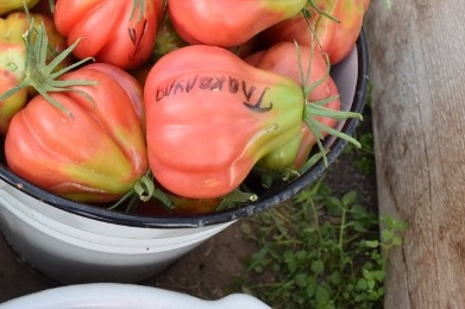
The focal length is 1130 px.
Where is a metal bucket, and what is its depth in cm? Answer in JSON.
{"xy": [57, 216], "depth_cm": 70.5}
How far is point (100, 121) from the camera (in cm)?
66.8
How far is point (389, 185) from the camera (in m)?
0.931
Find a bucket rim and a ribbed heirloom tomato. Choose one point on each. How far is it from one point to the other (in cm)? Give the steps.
Bucket rim: at (92, 208), depth ≈ 64.2 cm
Ribbed heirloom tomato: at (222, 119), depth ≈ 63.4 cm
Gap across the image ≈ 9.0 cm
Depth gap = 64.2 - 63.4 = 0.8 cm
Distance = √(gap across the image² + depth gap²) = √(9.0² + 0.8²) = 9.0 cm
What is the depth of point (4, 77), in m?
0.691
